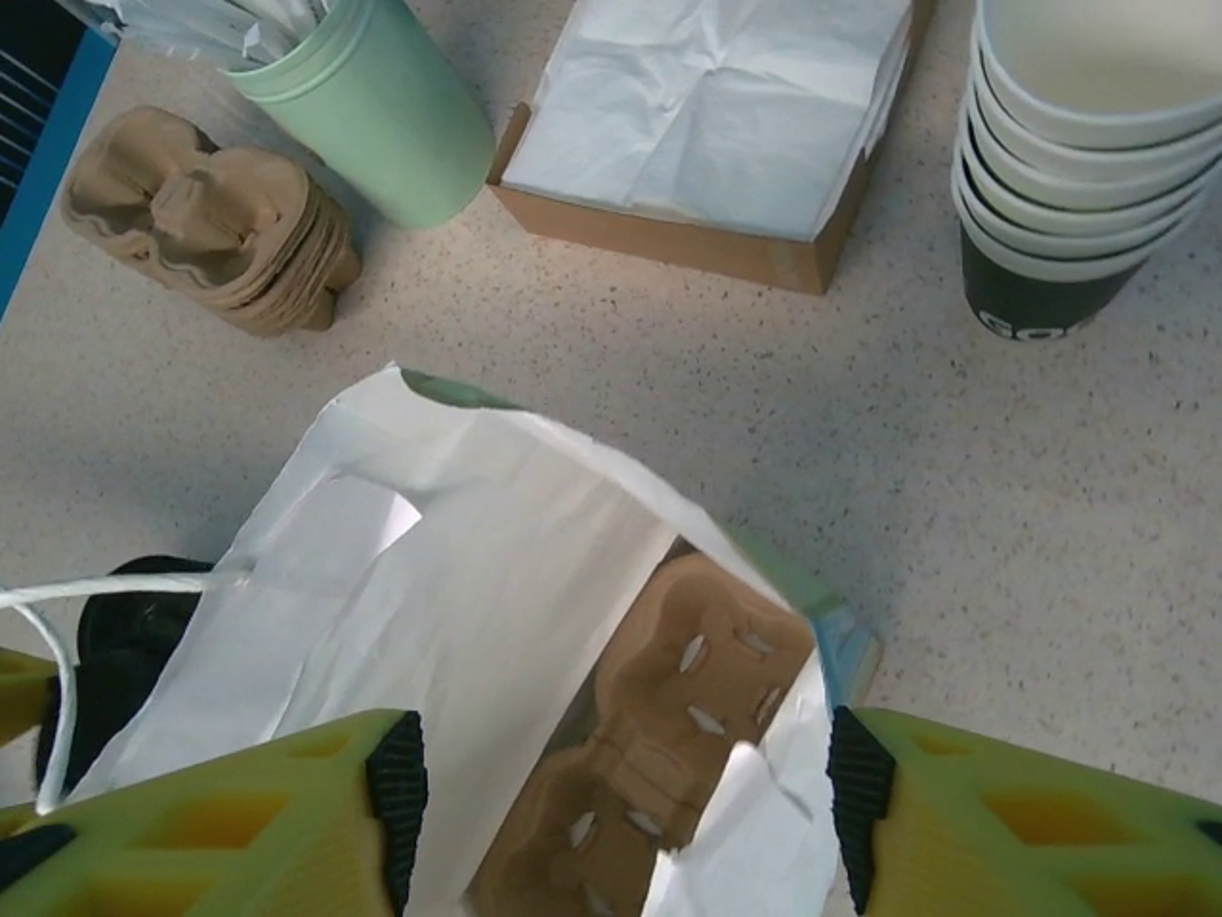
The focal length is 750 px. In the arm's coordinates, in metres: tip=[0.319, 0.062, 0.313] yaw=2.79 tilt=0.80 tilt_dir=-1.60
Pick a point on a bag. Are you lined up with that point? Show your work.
Bag: pixel (480, 575)
Spot straight below the gripper: (820, 702)
Error right in the picture ≈ -0.104 m
Error up in the picture ≈ 0.047 m
Picture right, in the arm's axes = (cos(yaw), sin(yaw)) = (cos(2.79), sin(2.79)) = (-0.939, 0.344)
Picture up, in the arm's axes = (-sin(yaw), cos(yaw)) = (-0.344, -0.939)
Move = error right · picture right + error up · picture up = -0.104 · (-0.939, 0.344) + 0.047 · (-0.344, -0.939) = (0.081, -0.080) m
Goal = tip + move = (0.319, 0.062) + (0.081, -0.080) = (0.400, -0.018) m
Length of the move = √(0.081² + (-0.080)²) = 0.114 m
Lined up (within 0.02 m)? 0.114 ≥ 0.02, so no
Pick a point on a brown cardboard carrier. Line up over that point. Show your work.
Brown cardboard carrier: pixel (669, 767)
Spot straight below the gripper: (820, 702)
Error right in the picture ≈ -0.068 m
Error up in the picture ≈ -0.028 m
Picture right, in the arm's axes = (cos(yaw), sin(yaw)) = (cos(2.79), sin(2.79)) = (-0.939, 0.344)
Picture up, in the arm's axes = (-sin(yaw), cos(yaw)) = (-0.344, -0.939)
Move = error right · picture right + error up · picture up = -0.068 · (-0.939, 0.344) + (-0.028) · (-0.344, -0.939) = (0.073, 0.003) m
Goal = tip + move = (0.319, 0.062) + (0.073, 0.003) = (0.392, 0.065) m
Length of the move = √(0.073² + 0.003²) = 0.073 m
Lined up already (within 0.02 m)? 0.073 ≥ 0.02, so no
